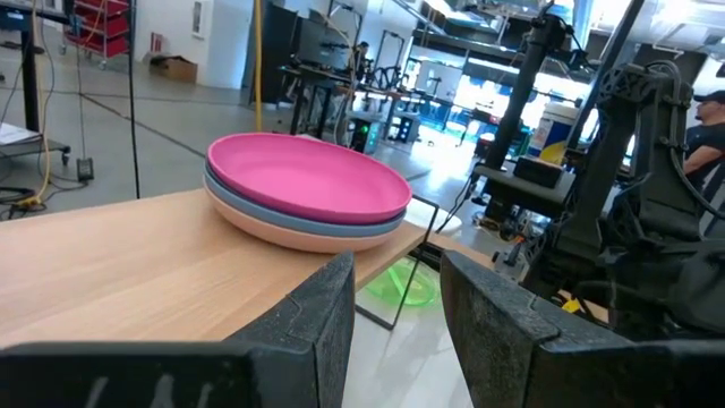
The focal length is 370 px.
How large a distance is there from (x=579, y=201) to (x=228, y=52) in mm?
5650

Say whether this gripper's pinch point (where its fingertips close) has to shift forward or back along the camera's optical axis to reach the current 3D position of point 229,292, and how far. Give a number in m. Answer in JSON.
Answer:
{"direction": "forward", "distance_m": 0.124}

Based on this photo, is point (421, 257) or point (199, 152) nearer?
point (421, 257)

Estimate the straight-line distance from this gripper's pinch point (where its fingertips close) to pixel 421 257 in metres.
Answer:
0.58

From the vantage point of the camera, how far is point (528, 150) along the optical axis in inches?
44.72

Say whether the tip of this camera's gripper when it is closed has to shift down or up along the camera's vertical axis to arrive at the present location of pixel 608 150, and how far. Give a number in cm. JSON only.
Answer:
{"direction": "up", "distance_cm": 10.2}

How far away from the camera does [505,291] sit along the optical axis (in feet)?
0.25

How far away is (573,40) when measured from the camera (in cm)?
93.0

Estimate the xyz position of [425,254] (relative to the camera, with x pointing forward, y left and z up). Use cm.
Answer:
(69.0, -11.2, -8.8)

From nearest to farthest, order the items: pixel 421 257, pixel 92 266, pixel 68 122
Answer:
1. pixel 92 266
2. pixel 421 257
3. pixel 68 122

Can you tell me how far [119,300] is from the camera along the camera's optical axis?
201 mm

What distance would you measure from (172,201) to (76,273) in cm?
12.4

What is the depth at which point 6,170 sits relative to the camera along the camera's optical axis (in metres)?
2.02

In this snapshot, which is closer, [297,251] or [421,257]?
[297,251]

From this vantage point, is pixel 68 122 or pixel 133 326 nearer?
pixel 133 326

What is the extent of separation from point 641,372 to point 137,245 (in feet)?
0.94

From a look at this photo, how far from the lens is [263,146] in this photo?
395mm

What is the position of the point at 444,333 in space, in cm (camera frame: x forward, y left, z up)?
(50.2, -10.9, -17.3)

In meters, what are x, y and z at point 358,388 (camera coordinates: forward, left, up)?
(0.378, 0.007, -0.187)

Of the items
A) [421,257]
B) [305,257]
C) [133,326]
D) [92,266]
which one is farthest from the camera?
[421,257]

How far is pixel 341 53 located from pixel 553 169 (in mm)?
3752

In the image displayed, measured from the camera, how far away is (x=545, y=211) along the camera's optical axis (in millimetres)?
885

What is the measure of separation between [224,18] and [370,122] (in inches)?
104.09

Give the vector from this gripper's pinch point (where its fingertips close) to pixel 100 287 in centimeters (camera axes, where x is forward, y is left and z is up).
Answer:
(9.7, 16.1, -2.6)

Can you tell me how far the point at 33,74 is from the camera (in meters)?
2.23

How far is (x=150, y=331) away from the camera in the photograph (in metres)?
0.19

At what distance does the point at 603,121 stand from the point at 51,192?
2.52 meters
